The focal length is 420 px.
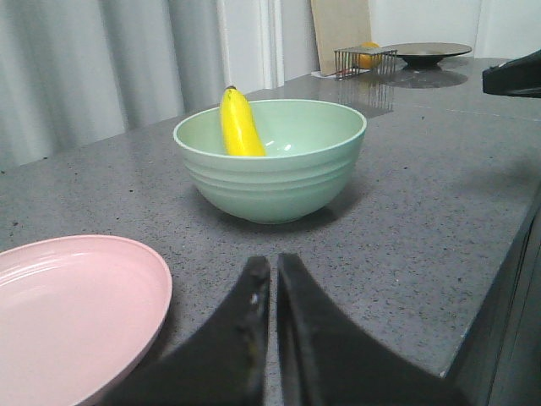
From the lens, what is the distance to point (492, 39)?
1.144 m

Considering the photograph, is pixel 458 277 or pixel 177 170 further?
pixel 177 170

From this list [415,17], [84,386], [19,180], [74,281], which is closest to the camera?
[84,386]

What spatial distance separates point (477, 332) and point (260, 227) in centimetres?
21.1

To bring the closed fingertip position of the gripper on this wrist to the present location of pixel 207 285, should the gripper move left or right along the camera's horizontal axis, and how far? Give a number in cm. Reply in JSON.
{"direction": "left", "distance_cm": 5.3}

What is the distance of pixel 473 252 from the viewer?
383 mm

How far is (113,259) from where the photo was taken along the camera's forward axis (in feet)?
1.185

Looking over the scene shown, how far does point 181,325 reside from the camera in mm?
307

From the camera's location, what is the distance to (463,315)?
310mm

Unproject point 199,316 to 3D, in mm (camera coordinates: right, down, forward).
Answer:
(-54, 98, 315)

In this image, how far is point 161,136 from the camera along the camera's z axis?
0.698m

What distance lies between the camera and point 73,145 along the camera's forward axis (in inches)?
26.50

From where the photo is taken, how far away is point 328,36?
1.100 meters

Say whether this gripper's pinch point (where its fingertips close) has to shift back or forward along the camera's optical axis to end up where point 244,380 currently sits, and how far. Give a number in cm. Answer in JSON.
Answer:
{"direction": "back", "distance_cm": 6.0}

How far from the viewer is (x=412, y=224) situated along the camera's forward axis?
430 mm

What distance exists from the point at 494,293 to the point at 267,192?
208 mm

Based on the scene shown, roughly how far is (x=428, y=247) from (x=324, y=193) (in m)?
0.111

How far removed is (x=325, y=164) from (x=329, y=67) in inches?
32.65

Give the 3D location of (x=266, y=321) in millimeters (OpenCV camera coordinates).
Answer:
(-1, 29, 88)

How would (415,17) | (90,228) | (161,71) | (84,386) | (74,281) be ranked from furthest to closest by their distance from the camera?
(415,17) > (161,71) > (90,228) > (74,281) > (84,386)

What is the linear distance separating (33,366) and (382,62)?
3.826 ft

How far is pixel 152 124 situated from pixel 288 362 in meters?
0.724

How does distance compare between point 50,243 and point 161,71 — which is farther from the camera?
point 161,71

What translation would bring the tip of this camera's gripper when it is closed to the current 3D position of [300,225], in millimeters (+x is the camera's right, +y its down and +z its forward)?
(31, 8, 314)

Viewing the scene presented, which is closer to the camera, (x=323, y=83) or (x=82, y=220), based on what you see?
(x=82, y=220)

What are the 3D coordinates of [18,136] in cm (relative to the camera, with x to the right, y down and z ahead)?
(-39.2, -7.7, 65.3)

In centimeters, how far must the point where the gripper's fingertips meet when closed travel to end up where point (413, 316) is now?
23.1
